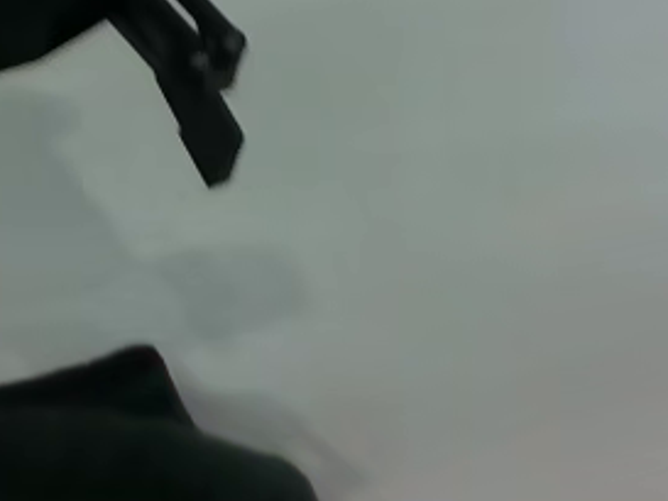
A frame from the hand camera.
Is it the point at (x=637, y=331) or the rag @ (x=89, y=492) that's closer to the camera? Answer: the rag @ (x=89, y=492)
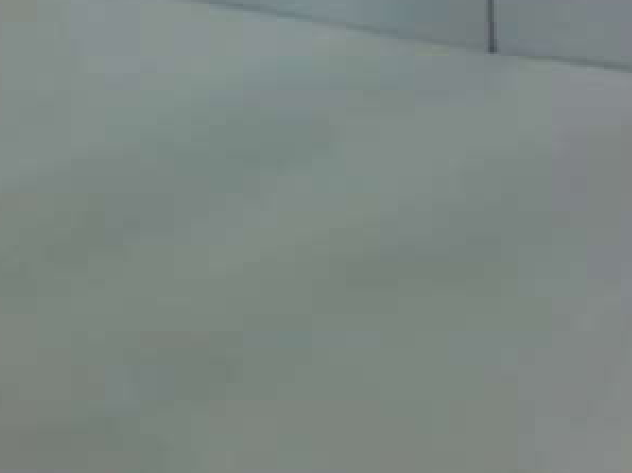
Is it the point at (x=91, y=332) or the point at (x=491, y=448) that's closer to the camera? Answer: the point at (x=491, y=448)
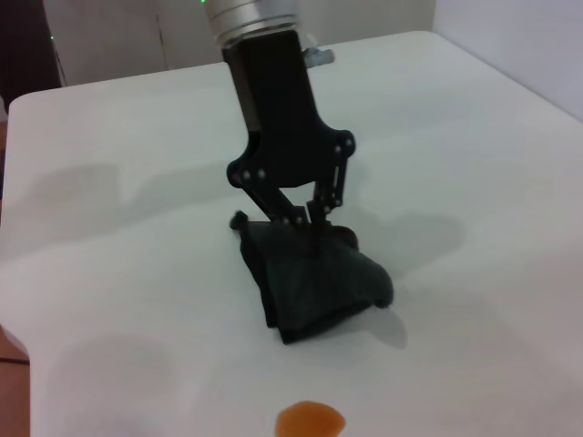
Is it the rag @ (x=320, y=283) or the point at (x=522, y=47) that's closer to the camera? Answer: the rag @ (x=320, y=283)
